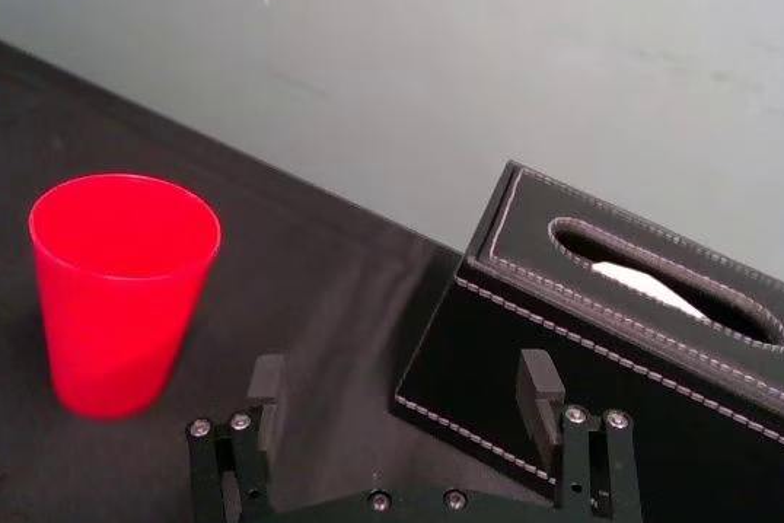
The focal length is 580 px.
Input: What gripper opening do I need for the red cup in inches? Reply in plain English.
Output: Best guess: 2.2 inches.
Input: How long is it, the red cup in inches? Reply in plain English.
Output: Probably 3.7 inches.
Input: For this image, determine the depth of the box. Measure in inches. Reply in plain English.
Output: The camera is 8.5 inches from the box.
